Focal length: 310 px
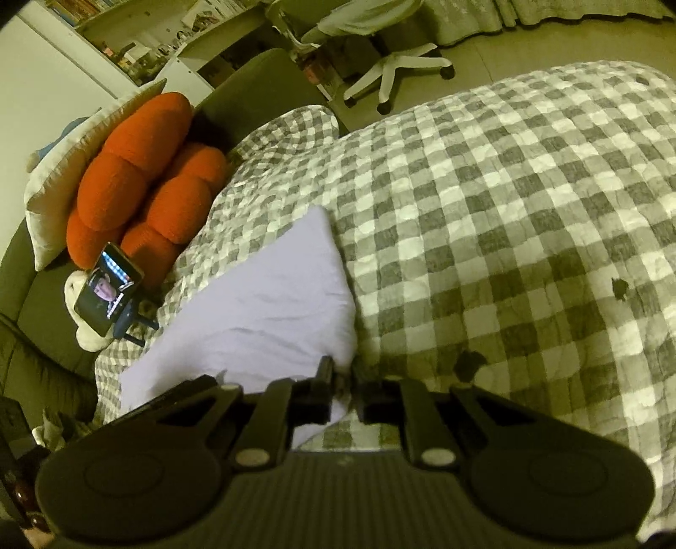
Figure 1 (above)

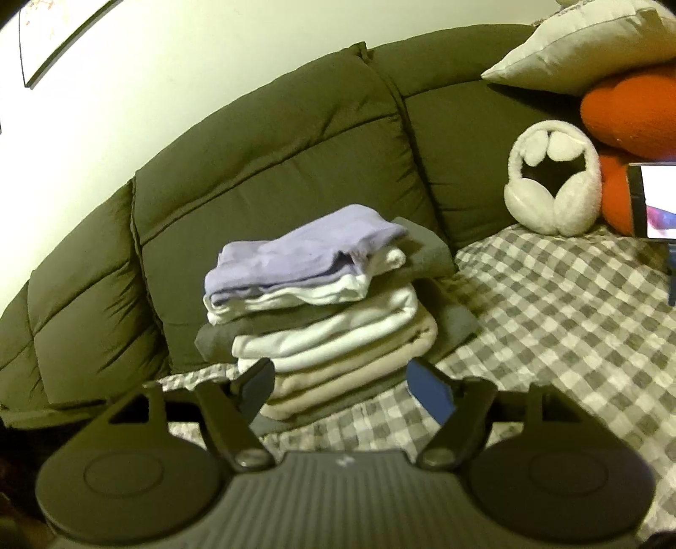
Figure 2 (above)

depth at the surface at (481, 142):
452 millimeters.
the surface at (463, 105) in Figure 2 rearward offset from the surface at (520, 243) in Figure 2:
73 millimeters.
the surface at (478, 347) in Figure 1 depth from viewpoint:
144 millimeters.
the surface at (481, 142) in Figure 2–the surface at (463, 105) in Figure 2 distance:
80 millimeters.
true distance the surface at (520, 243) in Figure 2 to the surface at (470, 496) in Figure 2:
417 millimeters.
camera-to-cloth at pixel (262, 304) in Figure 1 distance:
237 millimeters.
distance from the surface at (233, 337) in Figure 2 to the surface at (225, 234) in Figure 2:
264 millimeters.
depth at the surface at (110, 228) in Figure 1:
401 millimeters.
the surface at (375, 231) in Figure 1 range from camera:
225 millimeters.
